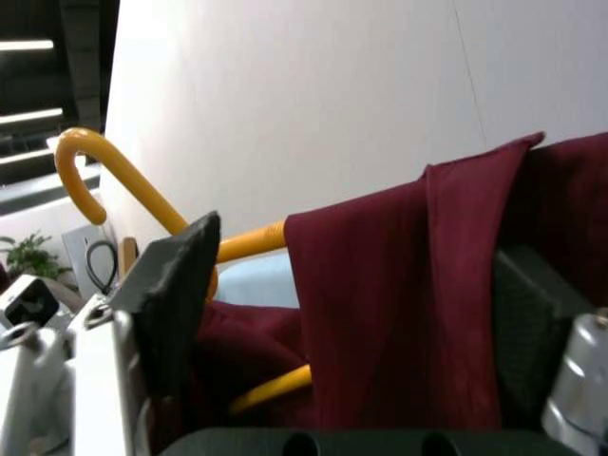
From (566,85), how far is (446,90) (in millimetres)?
166

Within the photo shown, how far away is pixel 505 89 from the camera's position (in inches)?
18.86

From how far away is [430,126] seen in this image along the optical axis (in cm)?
58.0

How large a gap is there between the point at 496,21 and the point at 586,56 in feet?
0.398

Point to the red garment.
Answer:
(380,313)

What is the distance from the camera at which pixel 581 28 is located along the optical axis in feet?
1.321

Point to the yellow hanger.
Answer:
[135,180]

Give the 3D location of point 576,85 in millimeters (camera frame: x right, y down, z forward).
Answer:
(379, -147, 421)

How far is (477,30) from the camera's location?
489mm

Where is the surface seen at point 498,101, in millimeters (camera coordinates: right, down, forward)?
(317, -152, 490)

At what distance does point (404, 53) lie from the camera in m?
0.585

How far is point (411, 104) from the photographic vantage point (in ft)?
1.958

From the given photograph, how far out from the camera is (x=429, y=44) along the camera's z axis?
21.51 inches

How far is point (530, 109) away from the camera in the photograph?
18.22 inches
